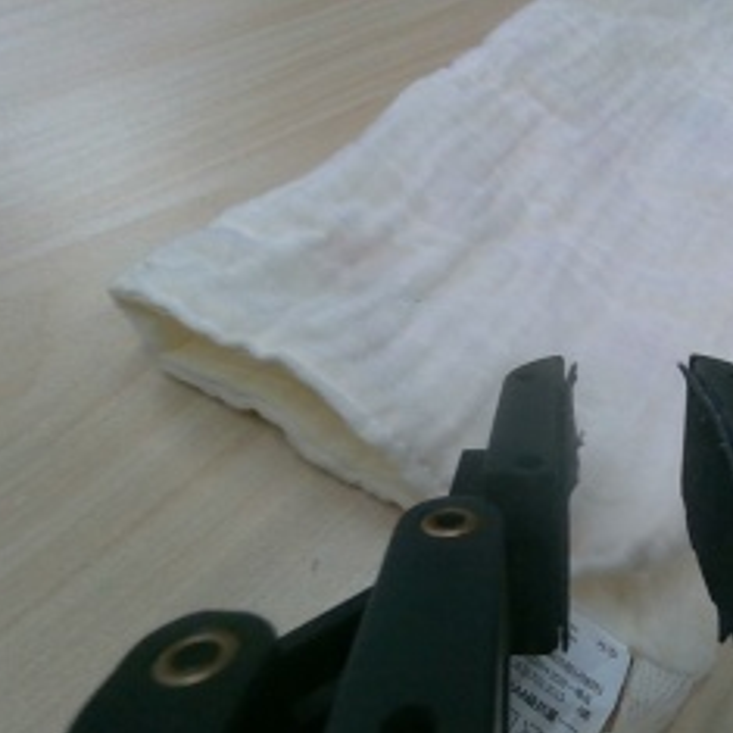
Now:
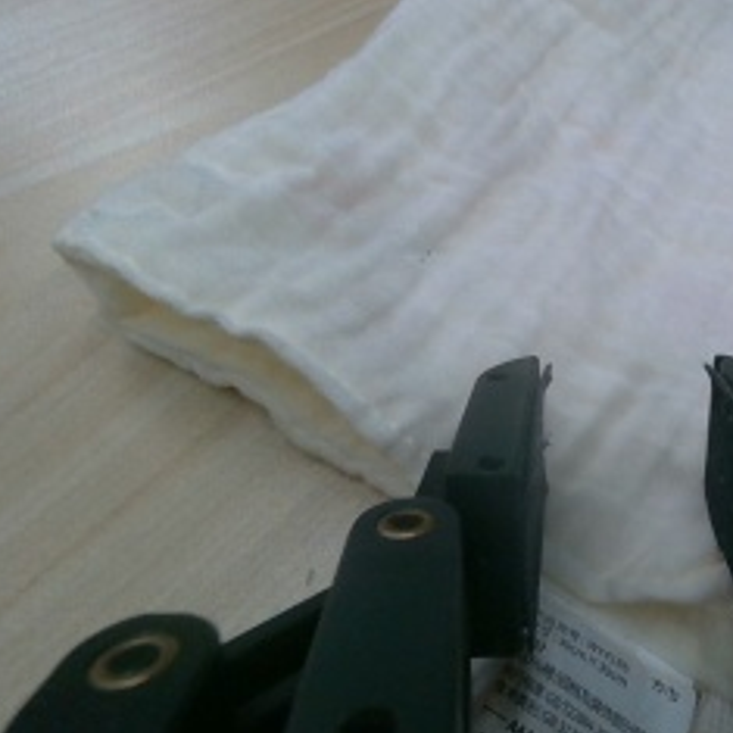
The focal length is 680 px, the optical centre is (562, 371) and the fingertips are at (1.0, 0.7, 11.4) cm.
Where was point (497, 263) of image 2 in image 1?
[475, 310]
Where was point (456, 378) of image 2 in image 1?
[442, 395]
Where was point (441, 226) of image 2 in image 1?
[429, 279]
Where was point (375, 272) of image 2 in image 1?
[375, 313]
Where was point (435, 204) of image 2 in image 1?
[424, 262]
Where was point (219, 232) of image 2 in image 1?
[248, 280]
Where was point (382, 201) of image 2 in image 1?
[380, 259]
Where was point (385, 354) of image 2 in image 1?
[382, 375]
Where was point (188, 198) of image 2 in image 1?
[224, 253]
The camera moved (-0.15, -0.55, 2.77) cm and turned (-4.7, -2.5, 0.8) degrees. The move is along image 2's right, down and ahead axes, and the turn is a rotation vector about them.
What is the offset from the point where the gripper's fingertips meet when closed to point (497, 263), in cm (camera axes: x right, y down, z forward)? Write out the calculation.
Same point in image 1: (475, 310)
Lens distortion: small
With the camera's turn undone = (475, 310) rotated by (4.7, 2.5, -0.8) degrees = (503, 255)
Parallax in y = 255 - 263 = -8 px, too small to triangulate
Estimated depth ≈ 13.5 cm
Right of the camera = (x - centre x) · depth / focal length = (497 - 562) · 13.5 / 680 = -1.3 cm
Down from the camera = (y - centre y) · depth / focal length = (263 - 371) · 13.5 / 680 = -2.1 cm
From the fingertips = (right, down, depth) - fingertips = (-1.3, -2.1, 13.5) - (1.0, 0.7, 11.4) = (-2.3, -2.8, 2.1) cm
Between the fingers? no
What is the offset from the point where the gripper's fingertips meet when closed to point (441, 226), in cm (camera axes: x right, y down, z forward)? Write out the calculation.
Same point in image 1: (429, 279)
Lens distortion: small
With the camera's turn undone = (429, 279) rotated by (4.7, 2.5, -0.8) degrees = (456, 224)
Parallax in x = 456 - 441 = 15 px
Pixels from centre = 456 - 562 = -106 px
Depth = (focal length · move right - pixels from centre · move ahead) / parallax = (680 · (-0.15) - (-106) · 2.77) / 15 = (-102 - (-293.62)) / 15 = 191.62 / 15 = 12.8 cm
Right of the camera = (x - centre x) · depth / focal length = (441 - 562) · 12.8 / 680 = -2.3 cm
Down from the camera = (y - centre y) · depth / focal length = (226 - 371) · 12.8 / 680 = -2.7 cm
From the fingertips = (right, down, depth) - fingertips = (-2.3, -2.7, 12.8) - (1.0, 0.7, 11.4) = (-3.3, -3.4, 1.4) cm
Between the fingers? no
